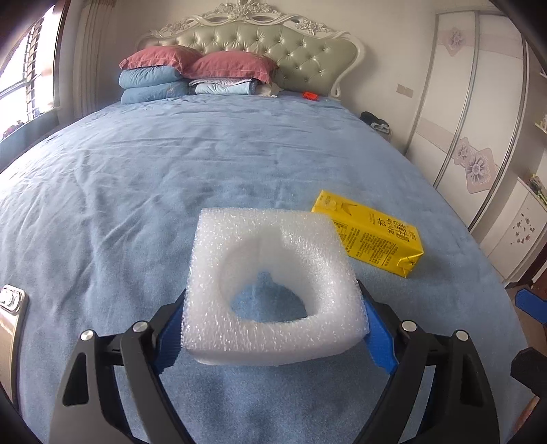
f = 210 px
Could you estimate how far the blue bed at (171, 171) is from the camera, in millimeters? 305 millimeters.
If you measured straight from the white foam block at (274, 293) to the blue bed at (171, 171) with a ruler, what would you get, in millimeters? 263 millimeters.
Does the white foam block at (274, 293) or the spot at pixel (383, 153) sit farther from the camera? The spot at pixel (383, 153).
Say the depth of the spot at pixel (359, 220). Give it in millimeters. 186 millimeters.
